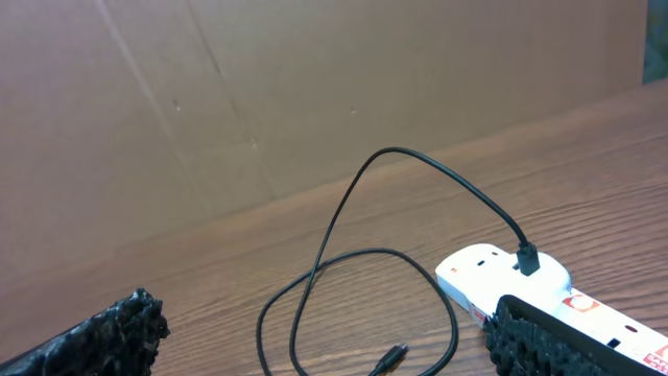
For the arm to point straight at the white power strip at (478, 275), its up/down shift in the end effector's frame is 5 inches down.
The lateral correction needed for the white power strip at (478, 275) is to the right.
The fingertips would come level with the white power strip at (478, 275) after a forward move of 6 inches.
